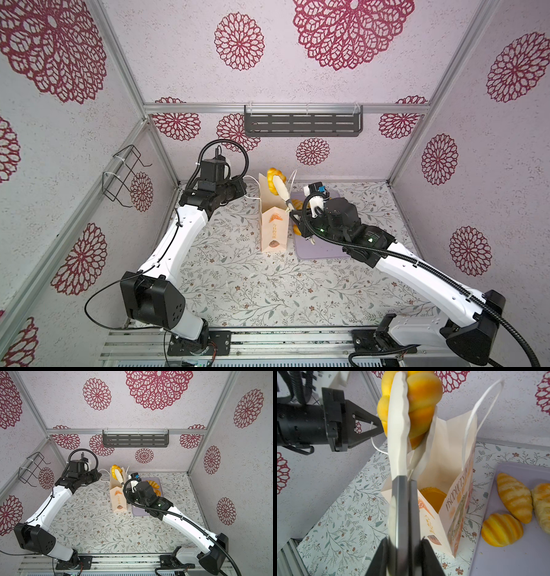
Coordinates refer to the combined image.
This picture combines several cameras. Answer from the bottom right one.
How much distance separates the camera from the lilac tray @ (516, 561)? Estimated at 32.5 cm.
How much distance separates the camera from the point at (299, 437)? Estimated at 17.5 cm.
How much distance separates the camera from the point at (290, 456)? Estimated at 49.6 cm.
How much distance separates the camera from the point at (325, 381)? Estimated at 20.5 cm.
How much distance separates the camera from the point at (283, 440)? Estimated at 16.7 cm.
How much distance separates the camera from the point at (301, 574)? Estimated at 45.9 cm.
